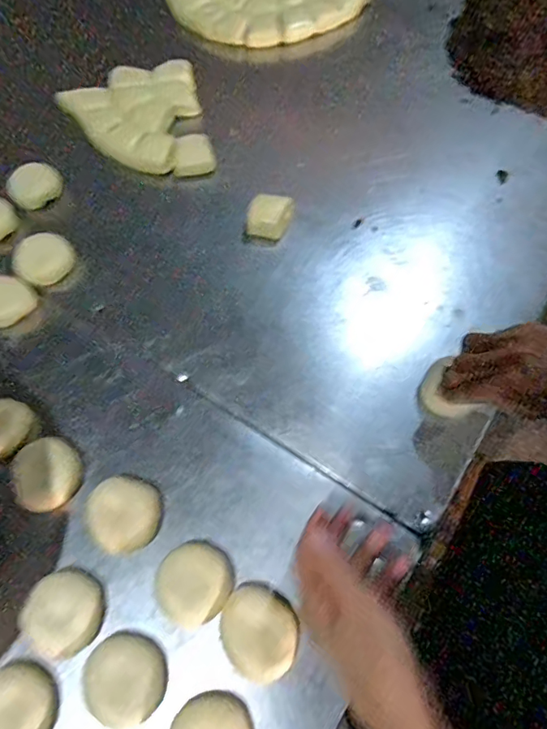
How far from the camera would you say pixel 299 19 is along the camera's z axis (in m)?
0.74

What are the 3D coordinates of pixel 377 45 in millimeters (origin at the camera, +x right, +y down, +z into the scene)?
(159, -485, 749)

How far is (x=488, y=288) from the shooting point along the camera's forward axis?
54.5 centimetres

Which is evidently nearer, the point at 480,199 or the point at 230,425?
the point at 230,425

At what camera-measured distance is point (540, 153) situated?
2.037 feet

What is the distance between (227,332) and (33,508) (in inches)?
9.67

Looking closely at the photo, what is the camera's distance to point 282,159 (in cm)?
61.0

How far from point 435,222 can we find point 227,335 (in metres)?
0.28

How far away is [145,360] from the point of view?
1.692ft

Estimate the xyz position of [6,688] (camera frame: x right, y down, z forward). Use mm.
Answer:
(-206, 249, 379)

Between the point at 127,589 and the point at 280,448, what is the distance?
0.18m

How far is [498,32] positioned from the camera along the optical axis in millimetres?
658

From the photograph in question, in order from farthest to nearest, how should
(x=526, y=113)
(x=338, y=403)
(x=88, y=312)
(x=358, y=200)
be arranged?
1. (x=526, y=113)
2. (x=358, y=200)
3. (x=88, y=312)
4. (x=338, y=403)

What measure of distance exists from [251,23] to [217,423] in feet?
2.04

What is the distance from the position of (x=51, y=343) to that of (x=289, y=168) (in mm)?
346

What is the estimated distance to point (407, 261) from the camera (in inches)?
21.44

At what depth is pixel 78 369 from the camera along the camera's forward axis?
510 millimetres

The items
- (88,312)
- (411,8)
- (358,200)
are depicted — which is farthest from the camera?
(411,8)

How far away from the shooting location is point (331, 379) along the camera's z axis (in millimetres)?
499

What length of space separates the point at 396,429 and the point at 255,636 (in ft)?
0.72

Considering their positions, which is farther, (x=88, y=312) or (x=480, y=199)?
(x=480, y=199)

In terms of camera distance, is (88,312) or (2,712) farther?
(88,312)

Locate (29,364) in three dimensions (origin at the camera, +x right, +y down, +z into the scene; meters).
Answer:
(-0.251, 0.000, 0.507)
